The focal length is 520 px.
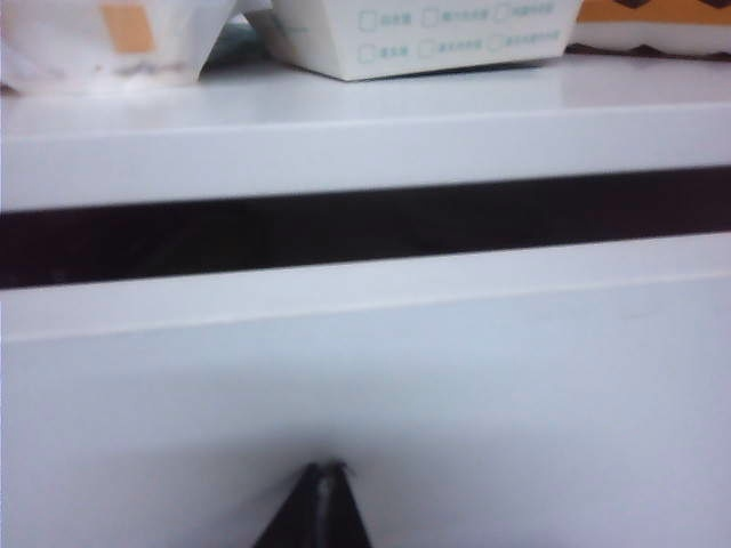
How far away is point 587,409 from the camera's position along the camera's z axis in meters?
0.122

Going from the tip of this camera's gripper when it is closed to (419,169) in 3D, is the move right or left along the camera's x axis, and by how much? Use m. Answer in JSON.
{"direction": "right", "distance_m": 0.021}

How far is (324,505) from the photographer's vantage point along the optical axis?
0.277 feet

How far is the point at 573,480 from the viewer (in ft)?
0.423

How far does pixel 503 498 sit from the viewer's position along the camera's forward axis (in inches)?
4.99

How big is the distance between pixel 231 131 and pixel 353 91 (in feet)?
0.215

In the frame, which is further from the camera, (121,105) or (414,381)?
(121,105)

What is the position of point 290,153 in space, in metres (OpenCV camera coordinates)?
(-0.022, -0.031, 0.133)

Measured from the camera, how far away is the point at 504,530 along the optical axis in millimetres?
129

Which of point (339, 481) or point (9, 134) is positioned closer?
point (339, 481)

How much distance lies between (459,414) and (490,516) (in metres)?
0.031

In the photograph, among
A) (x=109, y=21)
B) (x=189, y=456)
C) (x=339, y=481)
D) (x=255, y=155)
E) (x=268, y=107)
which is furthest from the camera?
(x=109, y=21)

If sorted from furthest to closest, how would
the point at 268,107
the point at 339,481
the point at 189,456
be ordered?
the point at 268,107 → the point at 189,456 → the point at 339,481

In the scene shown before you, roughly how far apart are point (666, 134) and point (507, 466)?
10.2 centimetres

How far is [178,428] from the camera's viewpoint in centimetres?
10.7

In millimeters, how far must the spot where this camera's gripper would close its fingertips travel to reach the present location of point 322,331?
28

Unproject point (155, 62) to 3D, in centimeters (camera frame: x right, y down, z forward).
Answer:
(-7.9, -7.7, 18.8)

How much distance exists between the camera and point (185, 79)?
0.199 m

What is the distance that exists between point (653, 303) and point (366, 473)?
2.89 inches

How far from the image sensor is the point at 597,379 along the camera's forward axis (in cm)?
11.9

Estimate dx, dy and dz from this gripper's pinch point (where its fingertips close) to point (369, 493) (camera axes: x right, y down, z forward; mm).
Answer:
(8, 11, 22)

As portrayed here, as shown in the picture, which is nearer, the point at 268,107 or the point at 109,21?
the point at 268,107

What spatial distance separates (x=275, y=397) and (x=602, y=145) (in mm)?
111

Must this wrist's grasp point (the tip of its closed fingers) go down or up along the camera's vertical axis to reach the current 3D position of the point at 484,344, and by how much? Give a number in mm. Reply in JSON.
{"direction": "up", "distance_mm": 23}

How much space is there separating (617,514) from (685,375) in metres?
0.042

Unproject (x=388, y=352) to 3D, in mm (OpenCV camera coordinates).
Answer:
(3, 16, 108)

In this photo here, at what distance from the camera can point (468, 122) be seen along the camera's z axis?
138mm
